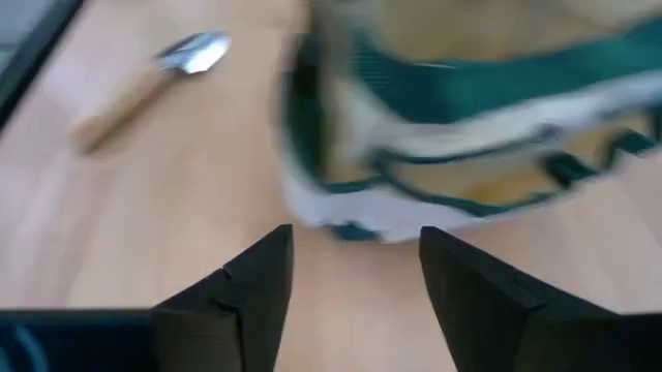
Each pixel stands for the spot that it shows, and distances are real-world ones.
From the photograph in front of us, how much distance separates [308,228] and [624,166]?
0.26m

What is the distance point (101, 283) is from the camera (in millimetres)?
194

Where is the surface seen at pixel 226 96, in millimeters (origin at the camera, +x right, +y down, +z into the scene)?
(-87, -74, 283)

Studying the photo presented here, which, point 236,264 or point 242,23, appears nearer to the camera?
point 236,264

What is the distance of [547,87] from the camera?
0.13m

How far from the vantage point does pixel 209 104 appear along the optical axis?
277 millimetres

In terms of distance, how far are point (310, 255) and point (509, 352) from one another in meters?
0.15

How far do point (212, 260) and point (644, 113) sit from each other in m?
0.23

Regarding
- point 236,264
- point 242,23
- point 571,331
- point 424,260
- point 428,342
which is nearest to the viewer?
point 571,331

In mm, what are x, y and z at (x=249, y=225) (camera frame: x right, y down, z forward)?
(-52, 27, 220)

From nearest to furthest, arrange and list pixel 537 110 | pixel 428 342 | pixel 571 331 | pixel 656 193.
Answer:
pixel 571 331 → pixel 537 110 → pixel 428 342 → pixel 656 193

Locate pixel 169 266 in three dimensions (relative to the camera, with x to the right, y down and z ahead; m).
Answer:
(-0.096, 0.049, 0.202)

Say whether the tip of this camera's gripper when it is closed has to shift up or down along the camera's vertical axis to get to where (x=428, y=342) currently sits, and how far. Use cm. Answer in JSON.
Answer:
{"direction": "down", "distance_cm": 7.0}

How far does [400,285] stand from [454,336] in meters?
0.12

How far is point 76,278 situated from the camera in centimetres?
19.5

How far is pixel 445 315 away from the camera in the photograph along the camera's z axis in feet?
0.29

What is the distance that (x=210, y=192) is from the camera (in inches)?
9.10

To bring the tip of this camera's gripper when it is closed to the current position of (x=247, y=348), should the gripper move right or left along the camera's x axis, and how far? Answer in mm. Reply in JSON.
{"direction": "left", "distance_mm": 26}

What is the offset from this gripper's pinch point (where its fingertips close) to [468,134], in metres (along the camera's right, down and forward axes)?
(0.043, -0.038, 0.021)

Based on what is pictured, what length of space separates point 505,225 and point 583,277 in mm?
55

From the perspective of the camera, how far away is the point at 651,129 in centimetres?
15.1

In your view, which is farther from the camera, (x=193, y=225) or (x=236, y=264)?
(x=193, y=225)

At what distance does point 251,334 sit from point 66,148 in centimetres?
25.9

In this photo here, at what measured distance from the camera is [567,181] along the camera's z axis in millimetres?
150

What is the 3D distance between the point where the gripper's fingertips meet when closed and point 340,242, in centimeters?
11.0

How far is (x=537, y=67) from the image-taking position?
5.10 inches

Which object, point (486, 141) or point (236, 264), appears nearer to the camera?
point (236, 264)
